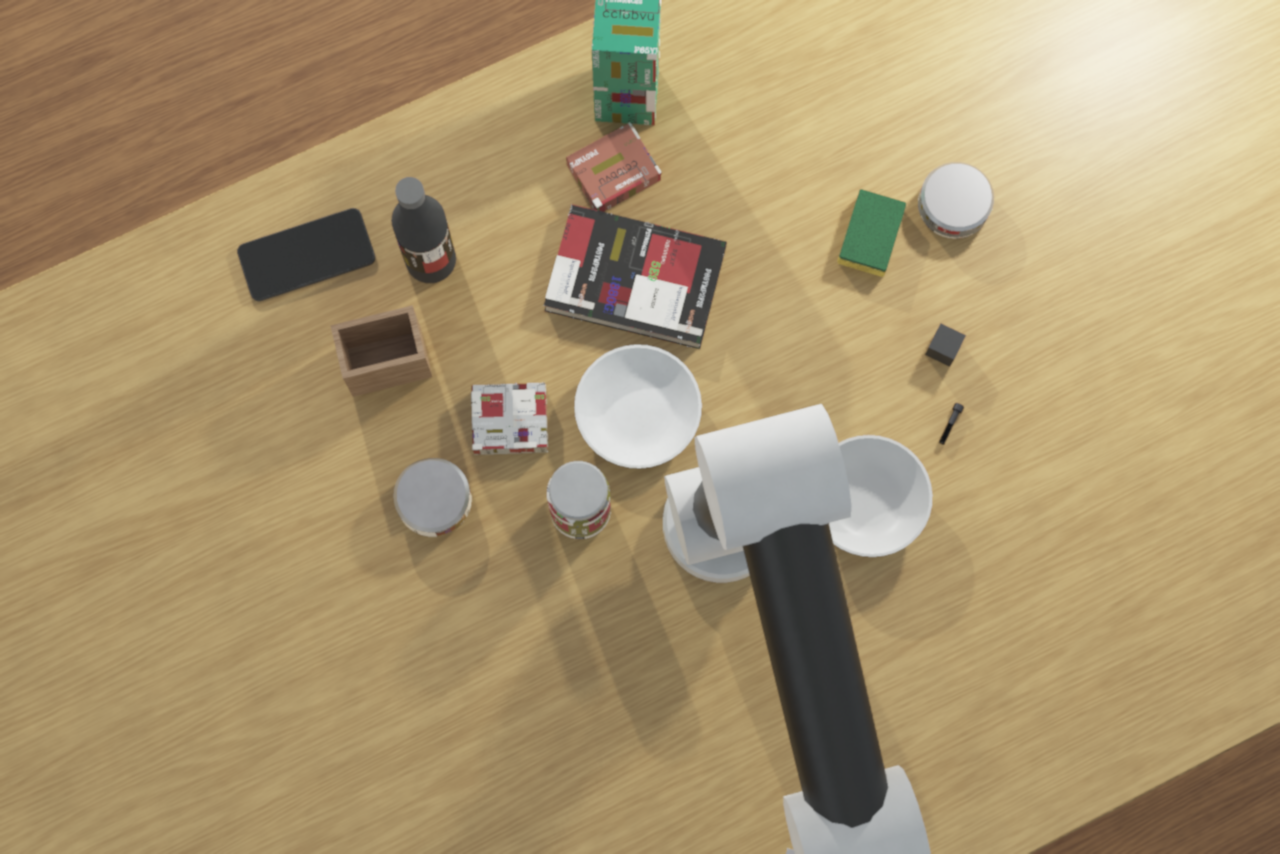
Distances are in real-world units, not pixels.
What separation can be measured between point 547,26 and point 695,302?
1.223 meters

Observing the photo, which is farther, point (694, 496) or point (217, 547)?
point (217, 547)

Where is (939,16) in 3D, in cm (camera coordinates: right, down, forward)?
(36.0, -49.3, 243.3)

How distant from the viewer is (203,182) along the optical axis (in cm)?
333.8

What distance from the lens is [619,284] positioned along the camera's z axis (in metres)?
2.330

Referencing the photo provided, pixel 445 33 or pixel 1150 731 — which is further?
pixel 445 33

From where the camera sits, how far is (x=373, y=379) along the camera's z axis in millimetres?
2275

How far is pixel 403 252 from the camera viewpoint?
7.447 ft

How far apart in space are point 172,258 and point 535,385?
0.456 meters

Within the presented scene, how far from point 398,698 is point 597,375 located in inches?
16.79

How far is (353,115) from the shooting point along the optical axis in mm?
3367

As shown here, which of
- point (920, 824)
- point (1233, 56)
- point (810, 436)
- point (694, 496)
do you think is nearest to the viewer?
point (810, 436)

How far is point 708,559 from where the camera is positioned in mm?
2173

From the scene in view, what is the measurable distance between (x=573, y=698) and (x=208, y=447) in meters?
0.506

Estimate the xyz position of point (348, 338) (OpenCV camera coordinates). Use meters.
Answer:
(-0.330, -0.100, 2.294)

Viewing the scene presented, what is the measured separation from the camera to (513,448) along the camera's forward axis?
2280 mm

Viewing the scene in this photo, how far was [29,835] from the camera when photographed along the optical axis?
220.4 centimetres
